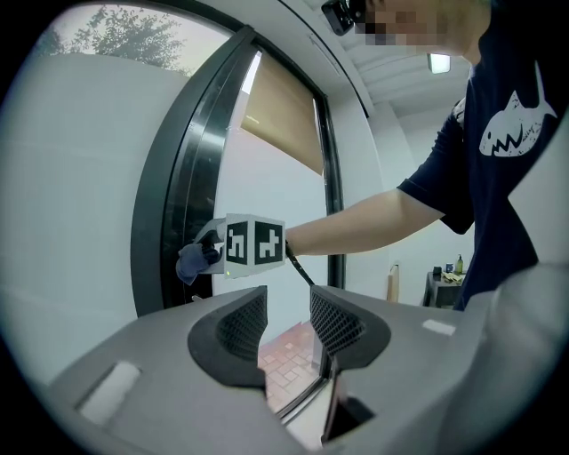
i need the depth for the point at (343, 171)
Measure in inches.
I'd estimate 33.8 in.
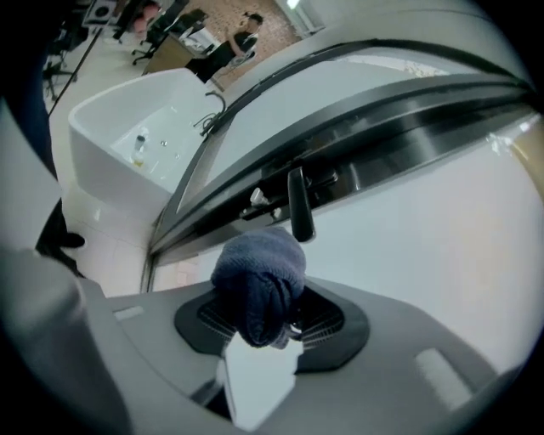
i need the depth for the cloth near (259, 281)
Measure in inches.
I'd estimate 2.9 in.
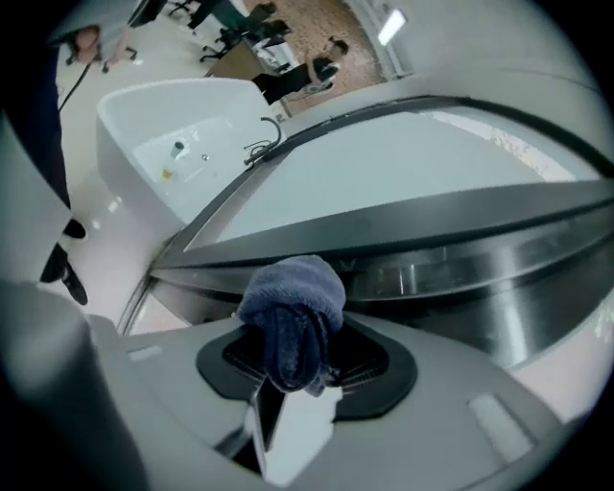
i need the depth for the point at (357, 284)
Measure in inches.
I'd estimate 5.1 in.
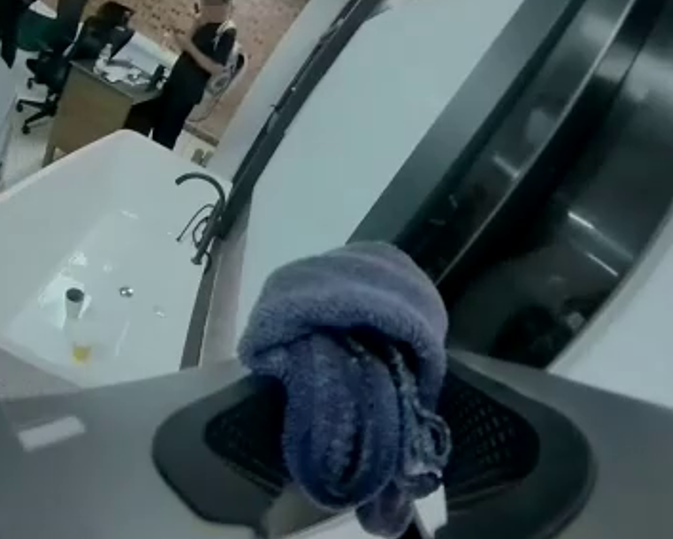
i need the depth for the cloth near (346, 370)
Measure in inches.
I'd estimate 3.6 in.
